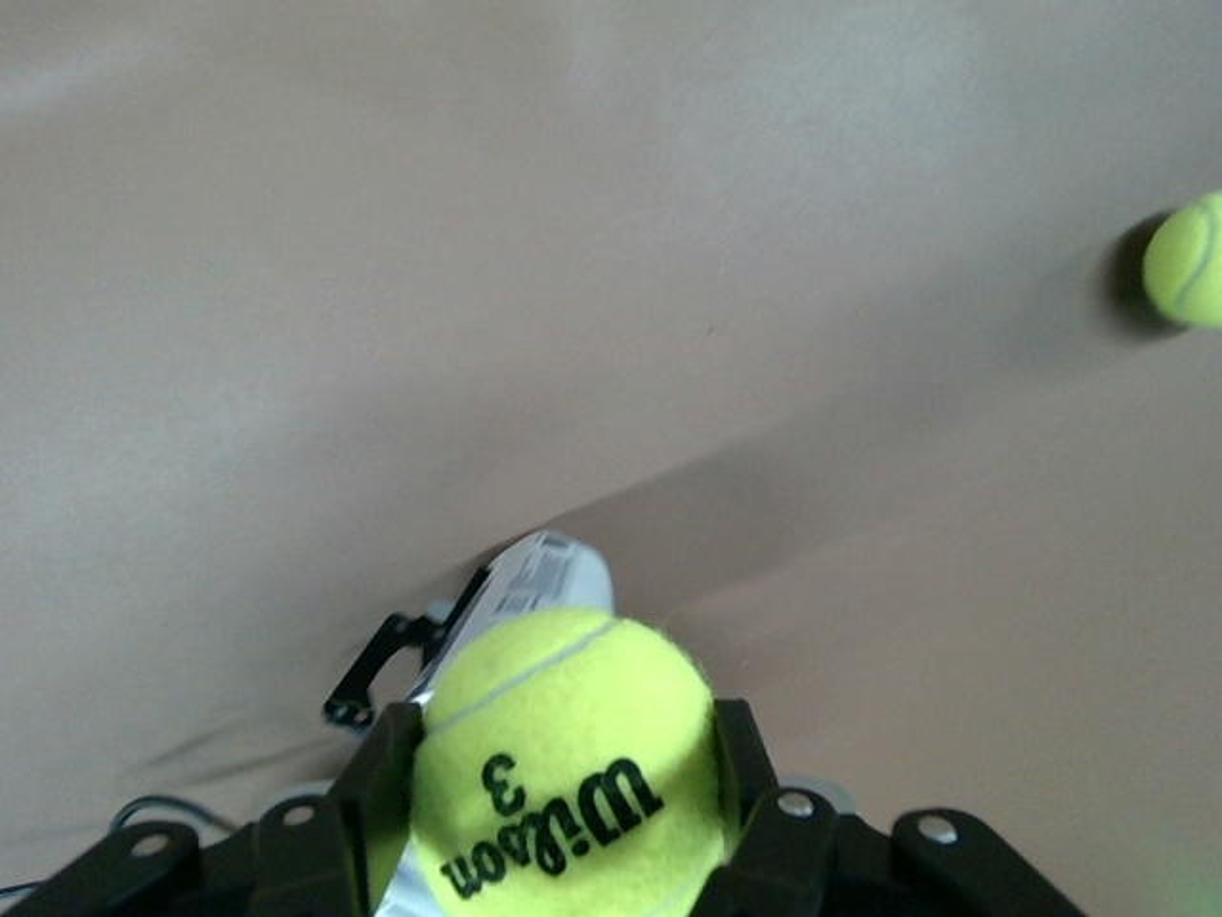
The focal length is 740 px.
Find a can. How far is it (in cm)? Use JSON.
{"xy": [531, 572], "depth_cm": 35.2}
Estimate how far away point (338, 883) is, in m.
0.091
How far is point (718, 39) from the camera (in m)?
0.377
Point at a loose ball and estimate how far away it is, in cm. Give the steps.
Position in the image: (1188, 256)
Edge pixels: (1181, 209), (1181, 325)
Apparent size = 325 - 209 = 116 px
Physical size ≈ 5.9 cm
Depth = focal length × physical size / apparent size = 740 × 5.9 / 116 = 37.6 cm
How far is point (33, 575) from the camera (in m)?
0.432
